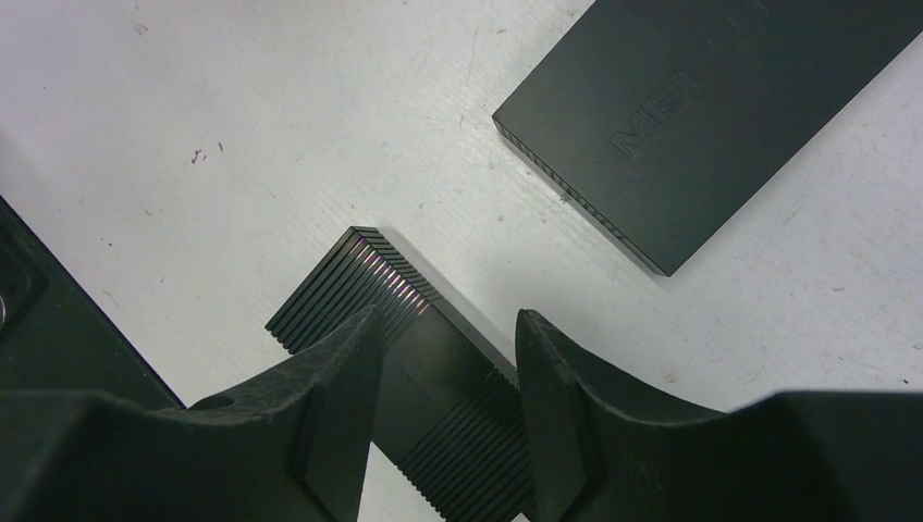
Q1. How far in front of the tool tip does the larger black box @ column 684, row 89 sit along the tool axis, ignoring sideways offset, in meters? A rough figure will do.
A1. About 0.09 m.

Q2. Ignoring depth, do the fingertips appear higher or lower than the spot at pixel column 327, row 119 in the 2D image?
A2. In the 2D image, the fingertips appear lower than the spot at pixel column 327, row 119.

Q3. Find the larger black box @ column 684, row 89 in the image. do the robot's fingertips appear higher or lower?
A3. The robot's fingertips are lower in the image.

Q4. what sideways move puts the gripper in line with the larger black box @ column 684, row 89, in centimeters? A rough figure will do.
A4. Best guess: 9 cm right.

